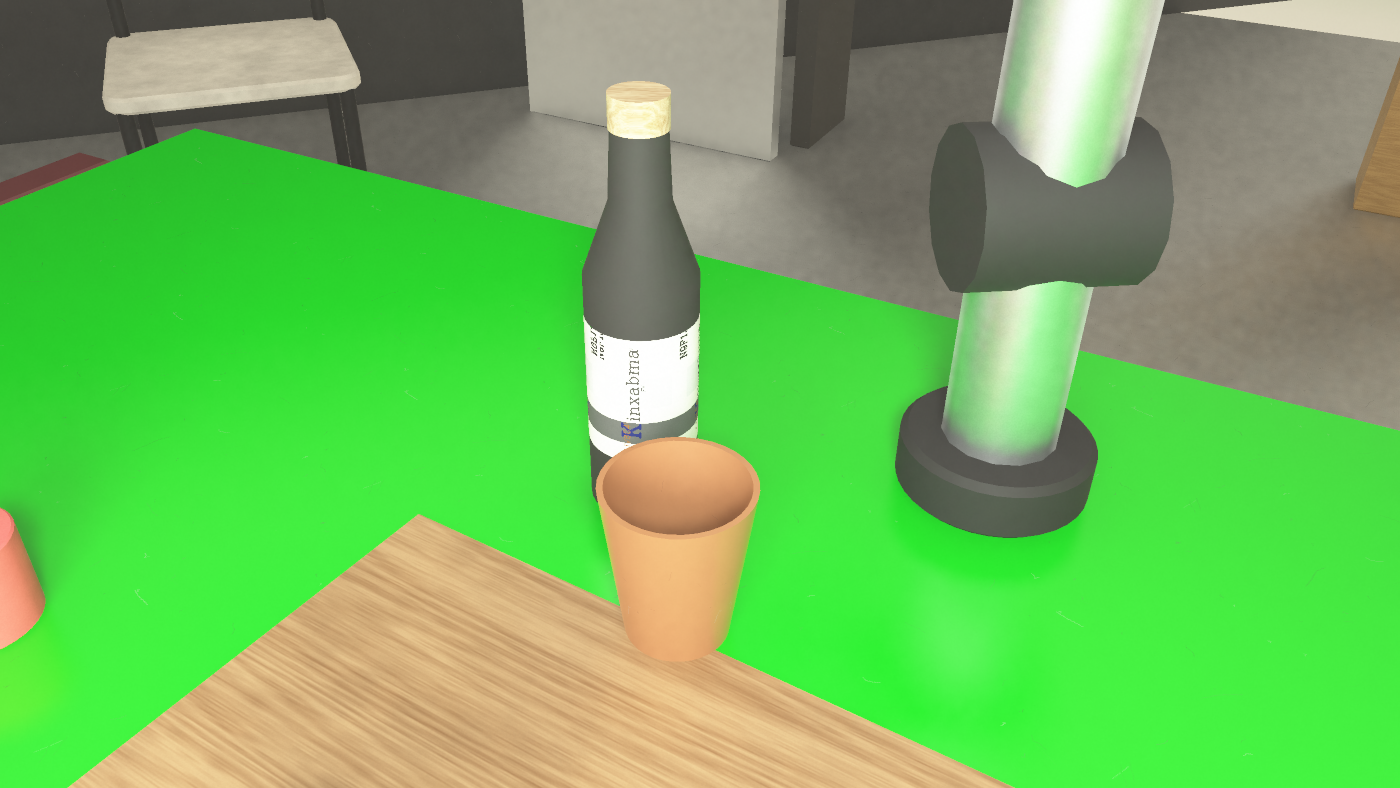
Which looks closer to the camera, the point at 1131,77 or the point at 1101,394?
the point at 1131,77

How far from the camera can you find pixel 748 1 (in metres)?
2.781

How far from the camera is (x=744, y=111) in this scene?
2.935m

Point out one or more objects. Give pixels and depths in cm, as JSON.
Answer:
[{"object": "bottle", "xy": [640, 288], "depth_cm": 55.0}]

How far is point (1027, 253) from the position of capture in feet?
1.749

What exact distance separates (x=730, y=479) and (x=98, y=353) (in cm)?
47.7

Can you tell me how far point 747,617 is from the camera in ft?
1.861

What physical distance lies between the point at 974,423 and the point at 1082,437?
0.074 m

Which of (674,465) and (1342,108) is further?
(1342,108)

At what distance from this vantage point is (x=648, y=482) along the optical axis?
54.9cm

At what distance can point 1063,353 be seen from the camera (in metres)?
0.582

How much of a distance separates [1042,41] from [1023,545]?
265 millimetres

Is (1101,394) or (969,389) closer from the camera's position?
(969,389)

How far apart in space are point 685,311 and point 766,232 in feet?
6.863

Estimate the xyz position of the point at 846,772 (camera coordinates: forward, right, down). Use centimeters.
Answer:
(49.0, 6.3, 16.3)

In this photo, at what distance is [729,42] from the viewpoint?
285.9cm

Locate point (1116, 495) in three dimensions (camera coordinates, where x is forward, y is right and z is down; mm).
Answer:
(653, 239, 58)

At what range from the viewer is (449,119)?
3.198 m
